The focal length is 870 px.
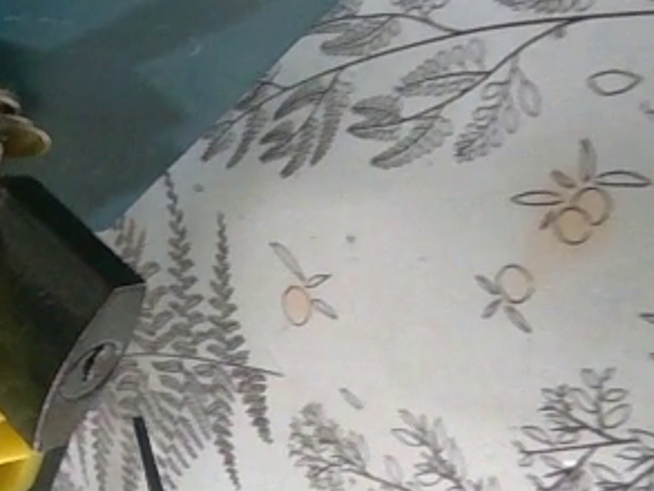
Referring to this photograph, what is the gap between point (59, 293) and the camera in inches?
4.57

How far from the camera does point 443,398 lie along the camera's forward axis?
0.466 feet

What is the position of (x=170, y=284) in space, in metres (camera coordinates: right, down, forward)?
(-0.038, 0.009, 0.209)

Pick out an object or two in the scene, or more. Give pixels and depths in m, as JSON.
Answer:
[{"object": "counter", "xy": [632, 197], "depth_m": 0.114}, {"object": "padlock", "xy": [47, 309], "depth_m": 0.116}]

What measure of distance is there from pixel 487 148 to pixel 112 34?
55 mm

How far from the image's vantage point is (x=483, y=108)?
0.426 ft

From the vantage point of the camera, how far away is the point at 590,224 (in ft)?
0.389

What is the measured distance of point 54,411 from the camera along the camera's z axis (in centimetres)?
12.0

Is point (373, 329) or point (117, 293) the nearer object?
point (117, 293)

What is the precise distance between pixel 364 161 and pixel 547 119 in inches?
1.44

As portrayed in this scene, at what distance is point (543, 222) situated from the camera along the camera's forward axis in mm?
124

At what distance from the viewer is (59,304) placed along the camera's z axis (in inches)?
4.56

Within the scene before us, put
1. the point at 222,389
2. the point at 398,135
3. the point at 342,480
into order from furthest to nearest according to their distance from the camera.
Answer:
the point at 222,389, the point at 342,480, the point at 398,135

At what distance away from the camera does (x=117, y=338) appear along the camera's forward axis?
121 millimetres

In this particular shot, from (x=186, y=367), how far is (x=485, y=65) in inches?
4.34

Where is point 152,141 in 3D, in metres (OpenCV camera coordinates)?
(-0.032, -0.019, 0.159)

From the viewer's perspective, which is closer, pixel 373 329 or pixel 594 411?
pixel 594 411
